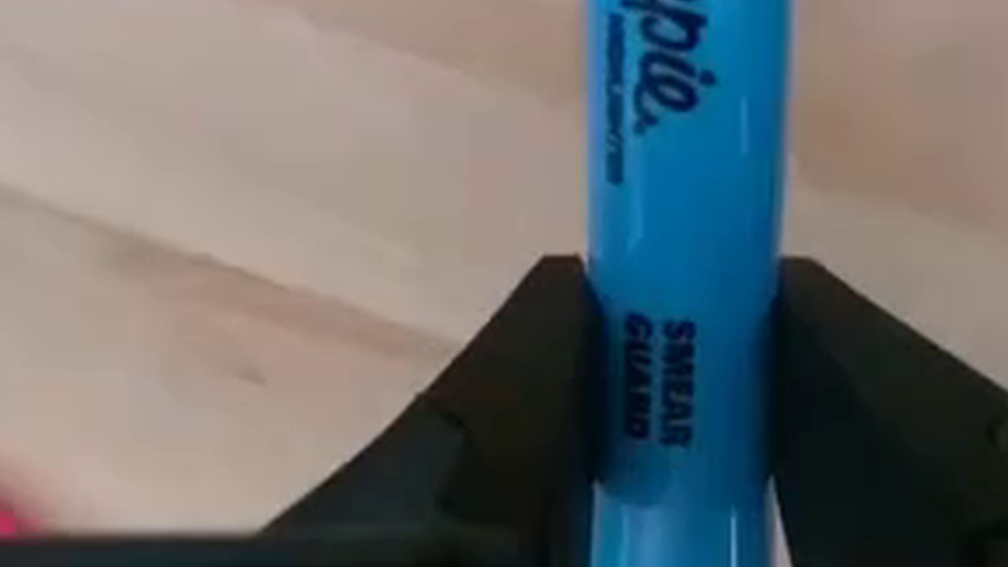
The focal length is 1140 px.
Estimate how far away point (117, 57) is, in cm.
20.5
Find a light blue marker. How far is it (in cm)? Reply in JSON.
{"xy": [680, 8], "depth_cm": 9.1}
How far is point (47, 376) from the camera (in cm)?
21.4
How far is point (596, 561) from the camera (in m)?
0.102
